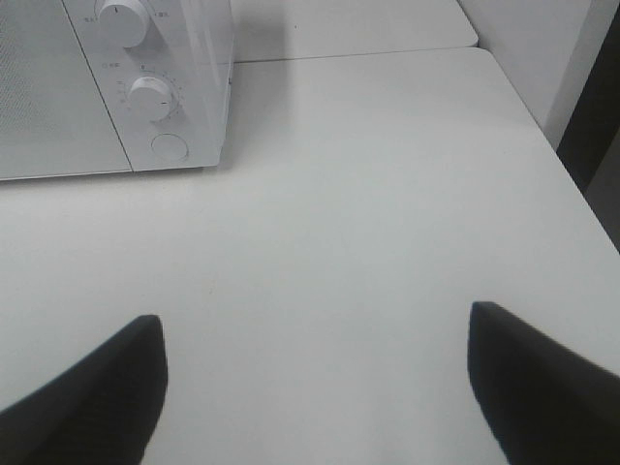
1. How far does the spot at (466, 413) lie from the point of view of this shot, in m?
Approximately 0.347 m.
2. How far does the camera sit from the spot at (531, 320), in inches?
It's roughly 15.6 in from the lens.
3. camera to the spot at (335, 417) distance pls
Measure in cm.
Depth: 34.8 cm.
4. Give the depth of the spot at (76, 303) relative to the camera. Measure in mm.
The spot at (76, 303) sits about 425 mm away.
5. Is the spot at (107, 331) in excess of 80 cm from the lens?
Nope.
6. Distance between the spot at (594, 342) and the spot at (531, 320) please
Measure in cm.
The distance is about 4.6 cm.
